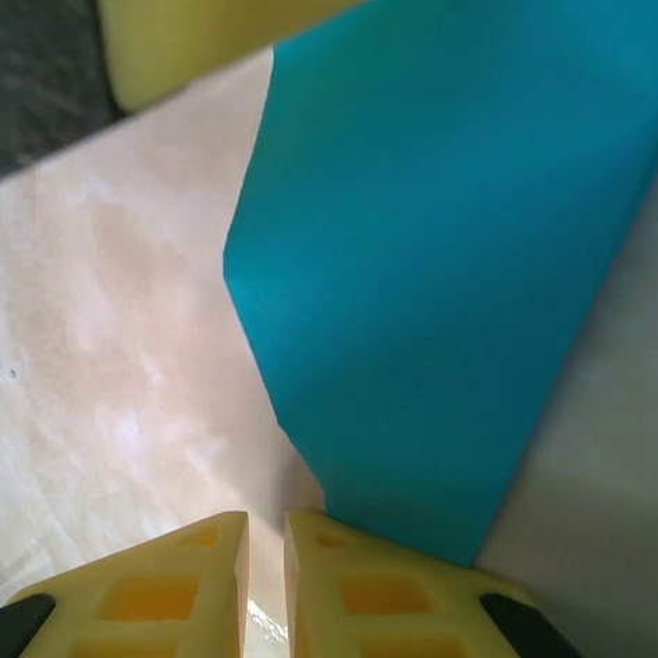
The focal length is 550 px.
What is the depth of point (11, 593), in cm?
25.7
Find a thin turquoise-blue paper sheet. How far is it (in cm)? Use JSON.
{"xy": [459, 146], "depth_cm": 5.5}
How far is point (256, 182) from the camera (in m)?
0.075
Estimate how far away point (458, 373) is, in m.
0.062
